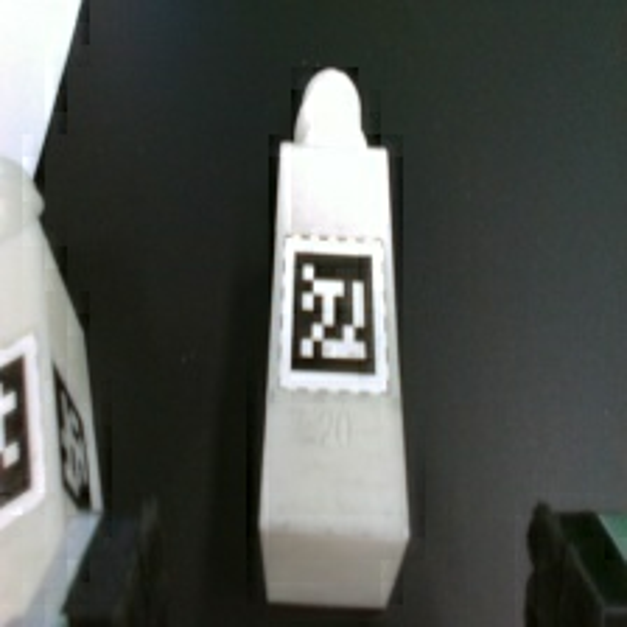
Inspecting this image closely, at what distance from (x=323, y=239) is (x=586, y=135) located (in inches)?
4.80

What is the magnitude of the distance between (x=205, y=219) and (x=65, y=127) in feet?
0.196

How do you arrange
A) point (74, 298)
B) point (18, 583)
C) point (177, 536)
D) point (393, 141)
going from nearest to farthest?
point (18, 583) → point (177, 536) → point (74, 298) → point (393, 141)

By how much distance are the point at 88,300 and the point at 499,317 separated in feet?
0.434

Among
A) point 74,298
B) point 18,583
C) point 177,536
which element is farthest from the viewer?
point 74,298

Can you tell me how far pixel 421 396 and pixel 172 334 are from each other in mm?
78

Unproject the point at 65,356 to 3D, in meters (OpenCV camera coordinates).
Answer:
(-0.065, 0.007, 0.114)

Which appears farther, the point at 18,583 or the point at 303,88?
the point at 303,88

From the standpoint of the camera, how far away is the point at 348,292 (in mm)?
109

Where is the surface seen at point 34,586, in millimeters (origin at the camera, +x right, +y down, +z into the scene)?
(-54, 30, 84)

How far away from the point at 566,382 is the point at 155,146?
0.147 m

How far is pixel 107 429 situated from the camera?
4.99 inches

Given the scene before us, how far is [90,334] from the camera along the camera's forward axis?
137 millimetres

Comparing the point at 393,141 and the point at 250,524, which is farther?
the point at 393,141

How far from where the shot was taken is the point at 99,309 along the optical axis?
0.459ft

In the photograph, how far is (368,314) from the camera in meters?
0.107

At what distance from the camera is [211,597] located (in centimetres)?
11.3

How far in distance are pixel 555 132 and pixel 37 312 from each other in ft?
0.582

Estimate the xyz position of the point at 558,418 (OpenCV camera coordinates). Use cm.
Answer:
(7.2, 1.9, 13.3)

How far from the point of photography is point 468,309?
0.145m

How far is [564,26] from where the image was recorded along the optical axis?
0.195m

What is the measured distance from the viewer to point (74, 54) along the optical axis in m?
0.179

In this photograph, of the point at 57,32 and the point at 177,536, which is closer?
the point at 177,536
